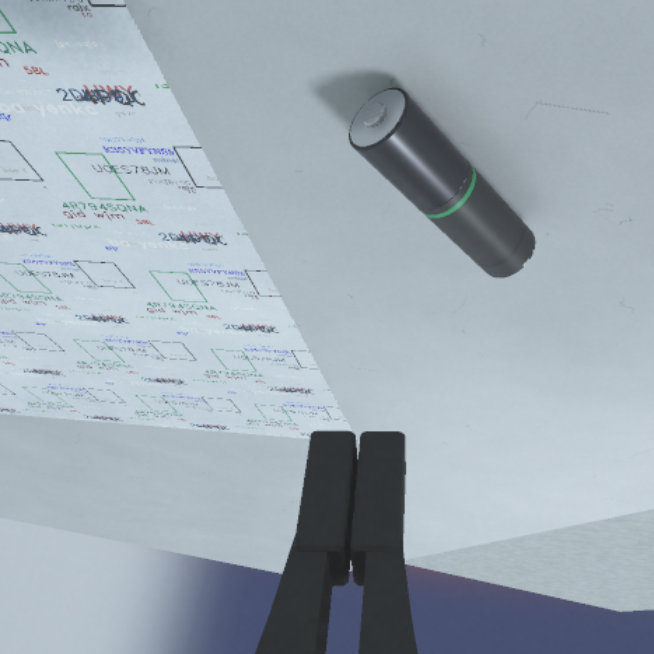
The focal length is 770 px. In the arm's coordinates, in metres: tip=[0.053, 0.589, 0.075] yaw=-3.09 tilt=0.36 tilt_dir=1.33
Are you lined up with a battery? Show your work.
Battery: at (440, 182)
Spot straight below the gripper: (420, 81)
Offset right in the image ≈ 0.005 m
Offset up in the image ≈ -0.013 m
Image right, in the arm's axes = (cos(yaw), sin(yaw)) = (cos(-3.09), sin(-3.09)) = (-0.999, -0.052)
Image up, in the arm's axes = (-sin(yaw), cos(yaw)) = (0.052, -0.999)
Move = offset right × image right + offset up × image up = 0.005 × (-0.999, -0.052) + (-0.013) × (0.052, -0.999) = (-0.006, 0.013) m
Target = tip + move = (0.053, 0.589) + (-0.006, 0.013) = (0.047, 0.602) m
Length of the move = √((-0.006)² + 0.013²) = 0.014 m
Lined up (within 0.02 m)? 0.014 < 0.02, so yes
